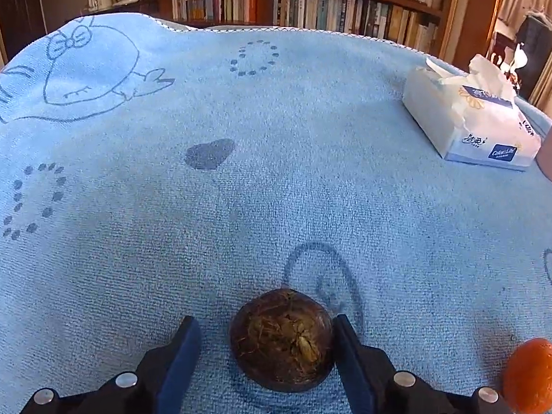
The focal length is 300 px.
In a horizontally flipped copy of this photo, is the tissue pack to the left or right of the dark brown round fruit at (280, 333)?
Left

Before grasping, the arm should get the tissue pack into the image centre. Should the camera yaw left or right?
Right

Sharing only one half of the picture, left or right, which half would mostly show the blue cloth at (138, 176)?
Left

Cutting away the image from the top down, is the dark brown round fruit at (280, 333) gone before the tissue pack?
No

